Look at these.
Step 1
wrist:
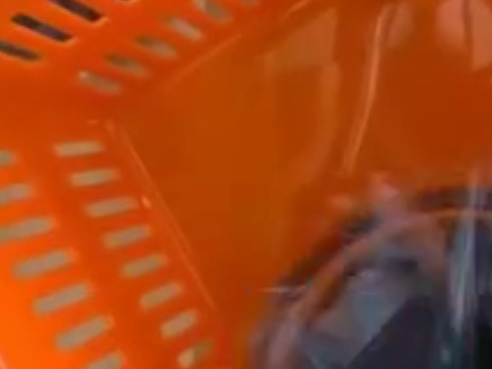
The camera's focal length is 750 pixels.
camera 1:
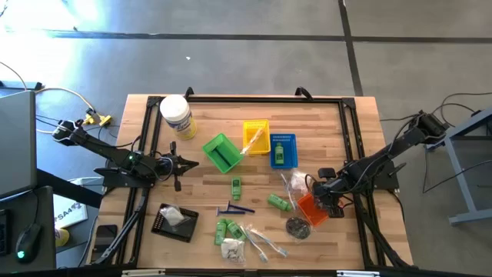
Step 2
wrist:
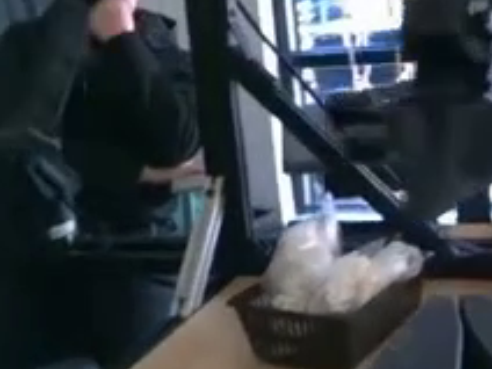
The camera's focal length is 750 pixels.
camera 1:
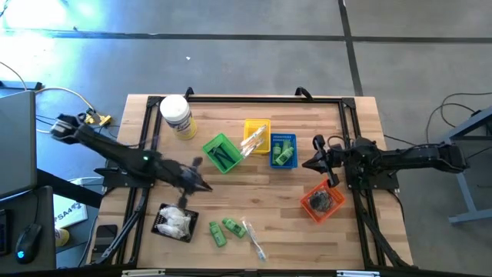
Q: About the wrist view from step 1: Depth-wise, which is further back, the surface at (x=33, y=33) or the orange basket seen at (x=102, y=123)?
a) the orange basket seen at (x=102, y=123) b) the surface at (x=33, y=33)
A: a)
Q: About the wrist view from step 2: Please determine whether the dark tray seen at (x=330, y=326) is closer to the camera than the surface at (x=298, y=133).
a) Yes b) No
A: a)
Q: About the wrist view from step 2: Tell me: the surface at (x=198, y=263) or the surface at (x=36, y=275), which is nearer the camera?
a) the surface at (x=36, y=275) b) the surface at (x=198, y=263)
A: b)
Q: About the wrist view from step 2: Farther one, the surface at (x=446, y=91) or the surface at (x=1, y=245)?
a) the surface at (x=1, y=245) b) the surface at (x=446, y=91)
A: a)
